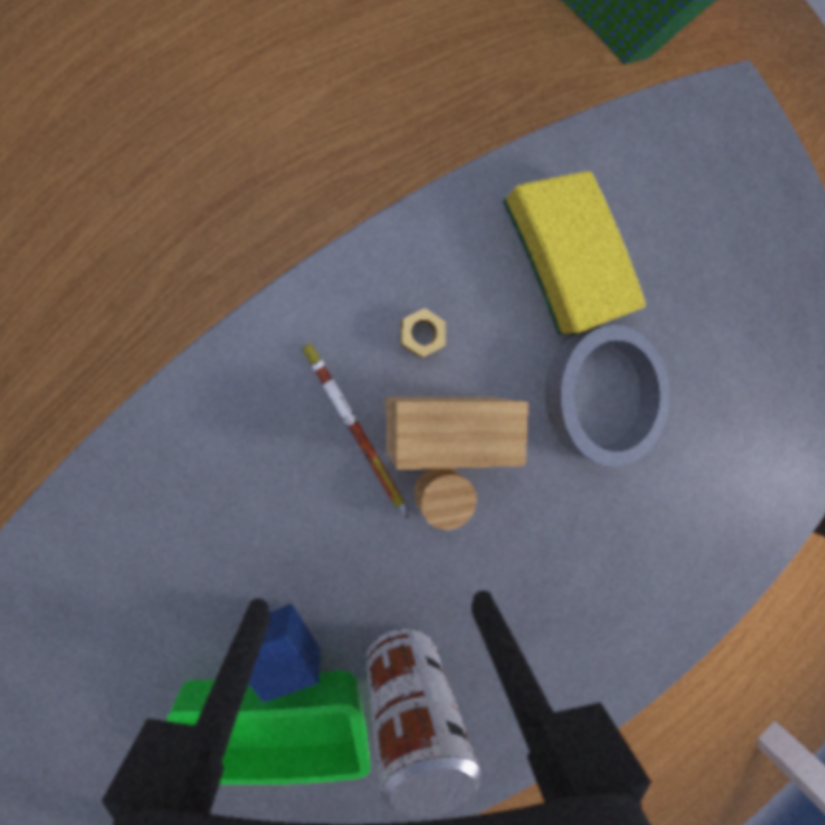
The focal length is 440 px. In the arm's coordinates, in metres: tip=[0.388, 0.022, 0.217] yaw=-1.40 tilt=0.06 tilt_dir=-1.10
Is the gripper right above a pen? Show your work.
Pen: pixel (354, 427)
Going straight down, the gripper lands at: (356, 515)
Offset right in the image ≈ 0.001 m
Offset up in the image ≈ 0.059 m
Image right, in the arm's axes = (cos(yaw), sin(yaw)) = (cos(-1.40), sin(-1.40)) = (0.170, -0.985)
Image up, in the arm's axes = (-sin(yaw), cos(yaw)) = (0.985, 0.170)
Move = offset right × image right + offset up × image up = 0.001 × (0.170, -0.985) + 0.059 × (0.985, 0.170) = (0.058, 0.009) m
Target = tip + move = (0.388, 0.022) + (0.058, 0.009) = (0.446, 0.031) m
Length of the move = √(0.058² + 0.009²) = 0.059 m
Lined up (within 0.02 m)? 0.059 ≥ 0.02, so no
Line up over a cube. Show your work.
Cube: pixel (285, 656)
Going straight down, the gripper lands at: (356, 515)
Offset right in the image ≈ -0.050 m
Offset up in the image ≈ -0.079 m
Image right, in the arm's axes = (cos(yaw), sin(yaw)) = (cos(-1.40), sin(-1.40)) = (0.170, -0.985)
Image up, in the arm's axes = (-sin(yaw), cos(yaw)) = (0.985, 0.170)
Move = offset right × image right + offset up × image up = -0.050 × (0.170, -0.985) + (-0.079) × (0.985, 0.170) = (-0.086, 0.036) m
Target = tip + move = (0.388, 0.022) + (-0.086, 0.036) = (0.302, 0.058) m
Length of the move = √((-0.086)² + 0.036²) = 0.093 m
Lined up before the move (within 0.02 m)? 0.093 ≥ 0.02, so no
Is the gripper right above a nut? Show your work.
Nut: pixel (435, 333)
Going straight down, the gripper lands at: (356, 515)
Offset right in the image ≈ 0.053 m
Offset up in the image ≈ 0.116 m
Image right, in the arm's axes = (cos(yaw), sin(yaw)) = (cos(-1.40), sin(-1.40)) = (0.170, -0.985)
Image up, in the arm's axes = (-sin(yaw), cos(yaw)) = (0.985, 0.170)
Move = offset right × image right + offset up × image up = 0.053 × (0.170, -0.985) + 0.116 × (0.985, 0.170) = (0.123, -0.032) m
Target = tip + move = (0.388, 0.022) + (0.123, -0.032) = (0.511, -0.010) m
Length of the move = √(0.123² + (-0.032)²) = 0.127 m
Lined up (within 0.02 m)? 0.127 ≥ 0.02, so no
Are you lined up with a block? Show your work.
Block: pixel (456, 433)
Going straight down, the gripper lands at: (356, 515)
Offset right in the image ≈ 0.053 m
Offset up in the image ≈ 0.058 m
Image right, in the arm's axes = (cos(yaw), sin(yaw)) = (cos(-1.40), sin(-1.40)) = (0.170, -0.985)
Image up, in the arm's axes = (-sin(yaw), cos(yaw)) = (0.985, 0.170)
Move = offset right × image right + offset up × image up = 0.053 × (0.170, -0.985) + 0.058 × (0.985, 0.170) = (0.066, -0.042) m
Target = tip + move = (0.388, 0.022) + (0.066, -0.042) = (0.454, -0.020) m
Length of the move = √(0.066² + (-0.042)²) = 0.078 m
Lined up (within 0.02 m)? 0.078 ≥ 0.02, so no
